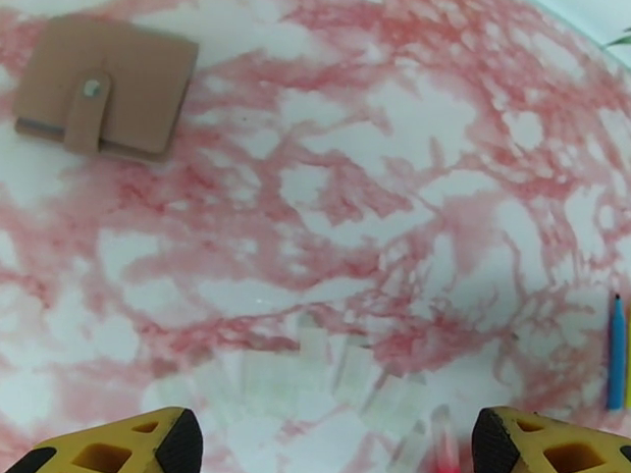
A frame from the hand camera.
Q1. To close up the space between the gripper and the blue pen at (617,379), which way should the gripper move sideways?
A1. Right

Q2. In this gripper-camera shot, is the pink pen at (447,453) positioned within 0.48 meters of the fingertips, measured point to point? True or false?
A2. True

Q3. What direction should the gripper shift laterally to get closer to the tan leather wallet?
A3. Left

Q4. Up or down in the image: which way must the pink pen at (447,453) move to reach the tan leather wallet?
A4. Up

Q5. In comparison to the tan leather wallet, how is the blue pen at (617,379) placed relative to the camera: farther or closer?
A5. Farther

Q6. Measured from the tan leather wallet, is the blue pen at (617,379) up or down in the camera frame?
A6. Down

